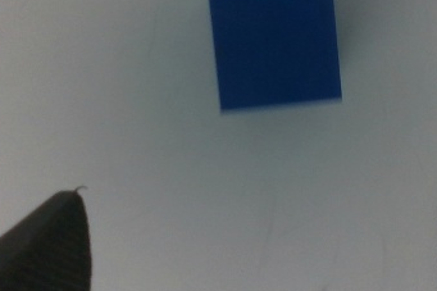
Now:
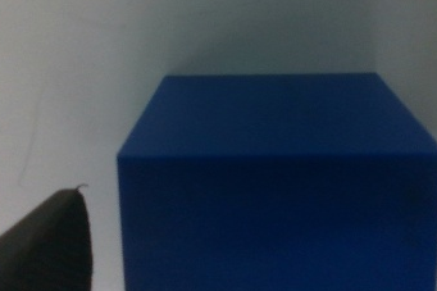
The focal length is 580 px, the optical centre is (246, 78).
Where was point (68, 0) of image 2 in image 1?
out of view
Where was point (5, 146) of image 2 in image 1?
[128, 42]
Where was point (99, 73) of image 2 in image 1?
out of view
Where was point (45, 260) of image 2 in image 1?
on the gripper
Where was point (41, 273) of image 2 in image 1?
on the gripper
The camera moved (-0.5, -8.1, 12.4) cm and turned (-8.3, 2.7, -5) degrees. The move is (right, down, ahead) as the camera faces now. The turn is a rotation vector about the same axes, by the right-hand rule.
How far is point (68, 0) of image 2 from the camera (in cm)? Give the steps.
In image 1: out of view, so can't triangulate
Estimated depth ~ 13.9 cm
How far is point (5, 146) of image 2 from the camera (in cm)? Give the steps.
In image 1: (128, 42)
Lens distortion: small
With the camera's turn undone = (128, 42) rotated by (8.3, -2.7, 5) degrees = (104, -56)
Shift in y = -56 - 146 = -202 px
Pixels from centre = -56 - 78 = -134 px
Depth = (focal length * move down - pixels from centre * move ahead) / shift = (580 * (-8.1) - (-134) * 12.4) / (-202) = (-4698 - (-1661.6)) / (-202) = -3036.4 / (-202) = 15.0 cm
